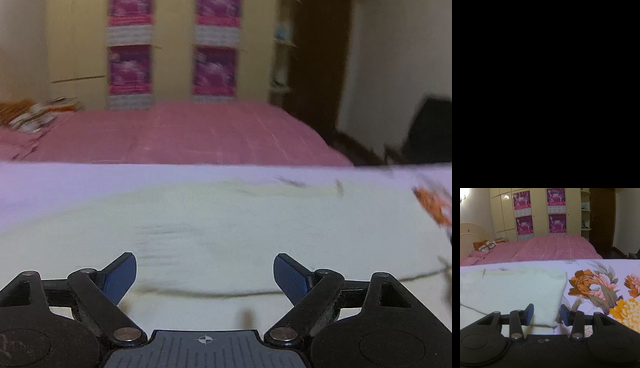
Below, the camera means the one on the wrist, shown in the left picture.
Depth of the pale cream knitted garment @ 223,225 from the viewer? -> 0.24m
Is the surface at 277,171 nearer the camera than the surface at 79,149 is? (yes/no) -> yes
Tell me the distance from the camera to the surface at 382,3. -> 2.12m
Depth of the surface at 153,243 from the viewer? -> 0.21m
How far does the camera sit from the surface at 352,129? -> 3.12m
